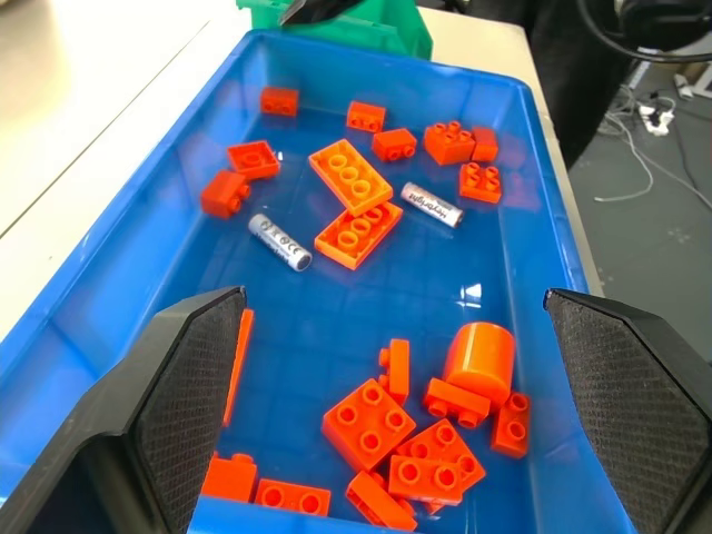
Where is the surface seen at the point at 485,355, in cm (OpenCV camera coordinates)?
(6.0, 4.0, 20.5)

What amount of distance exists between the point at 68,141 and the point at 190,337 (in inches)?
13.32

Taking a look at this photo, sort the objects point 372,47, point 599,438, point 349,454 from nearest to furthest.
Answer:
1. point 599,438
2. point 349,454
3. point 372,47

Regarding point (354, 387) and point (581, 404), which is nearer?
point (581, 404)

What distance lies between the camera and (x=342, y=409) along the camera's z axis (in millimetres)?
192

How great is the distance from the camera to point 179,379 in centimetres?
6.6

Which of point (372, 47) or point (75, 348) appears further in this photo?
point (372, 47)

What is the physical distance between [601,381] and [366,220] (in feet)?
0.698

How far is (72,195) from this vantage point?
0.951 feet

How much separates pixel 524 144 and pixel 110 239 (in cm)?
25.5

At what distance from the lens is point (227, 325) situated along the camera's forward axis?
3.52 inches

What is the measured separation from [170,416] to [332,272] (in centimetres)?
20.2

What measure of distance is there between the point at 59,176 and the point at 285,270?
0.599ft

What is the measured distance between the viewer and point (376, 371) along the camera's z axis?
22.8 centimetres

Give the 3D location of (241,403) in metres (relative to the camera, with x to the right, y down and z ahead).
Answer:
(-0.054, 0.063, 0.206)

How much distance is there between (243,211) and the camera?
28.6cm

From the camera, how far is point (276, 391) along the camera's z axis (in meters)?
0.213

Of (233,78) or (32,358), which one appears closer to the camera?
(32,358)

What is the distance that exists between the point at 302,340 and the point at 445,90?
0.250 meters

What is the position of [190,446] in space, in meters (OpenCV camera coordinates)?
(-0.027, 0.029, 0.070)

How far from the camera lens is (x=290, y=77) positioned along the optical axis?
1.220 feet

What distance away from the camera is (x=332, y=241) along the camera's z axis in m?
0.273

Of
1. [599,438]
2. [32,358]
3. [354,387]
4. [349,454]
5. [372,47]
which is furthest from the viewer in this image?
[372,47]
